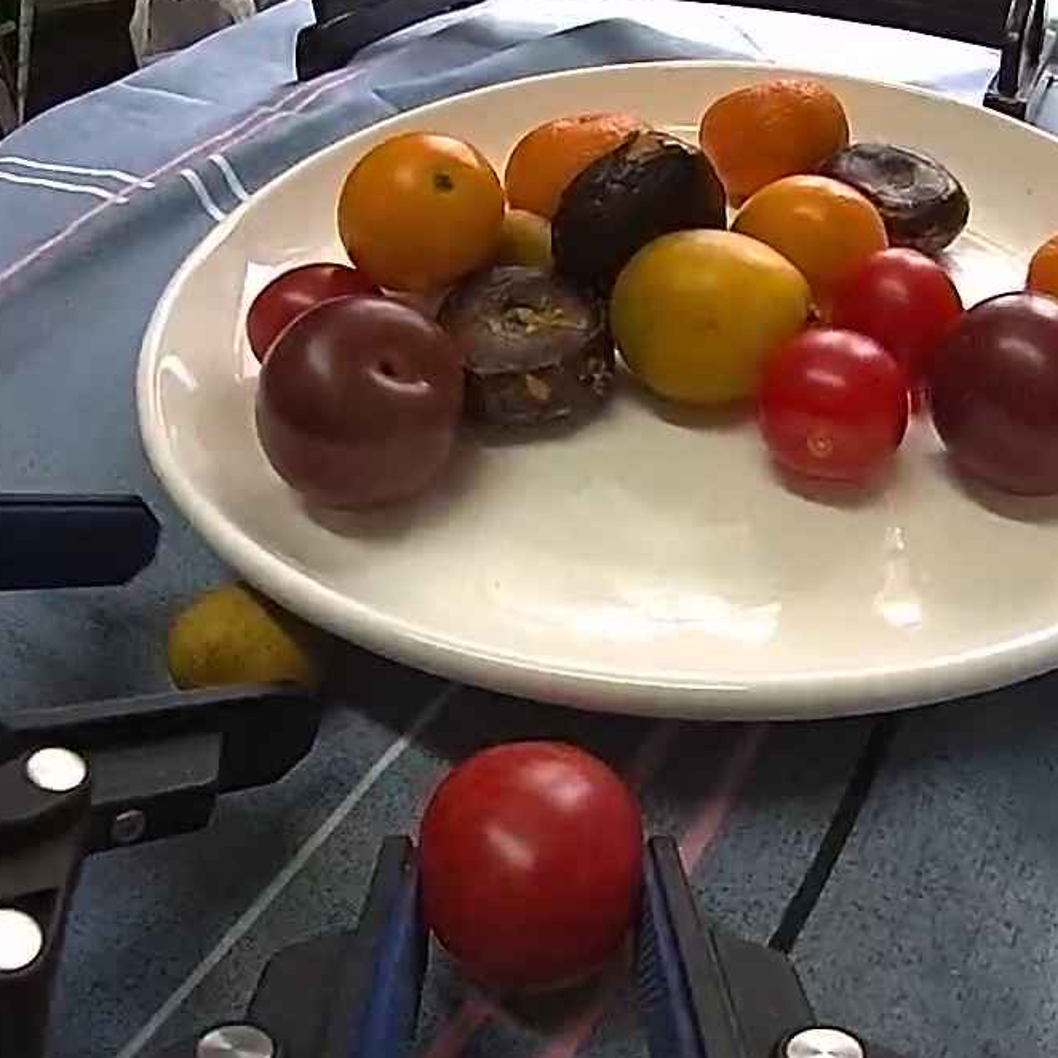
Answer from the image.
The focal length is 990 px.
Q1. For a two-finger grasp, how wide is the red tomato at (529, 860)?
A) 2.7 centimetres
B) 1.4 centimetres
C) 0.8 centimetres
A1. A

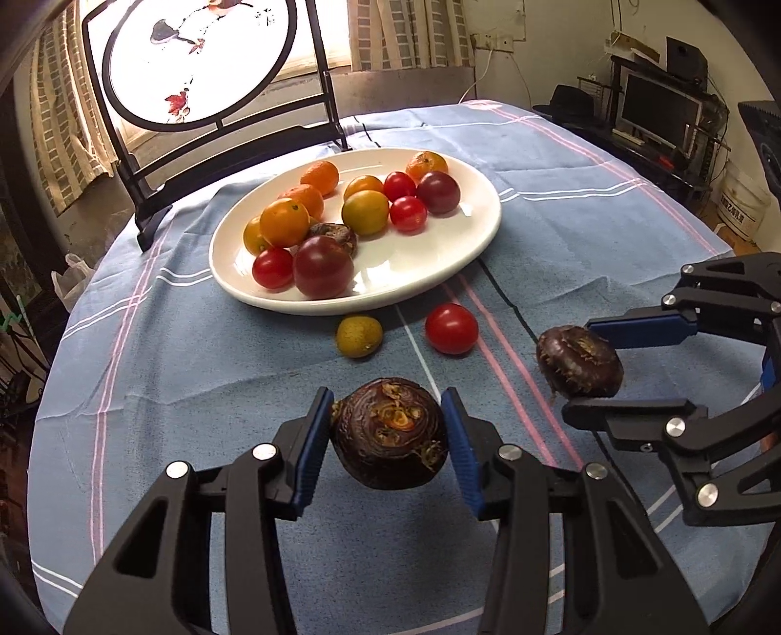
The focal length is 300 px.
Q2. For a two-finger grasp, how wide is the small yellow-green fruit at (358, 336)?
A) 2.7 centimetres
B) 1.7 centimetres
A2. A

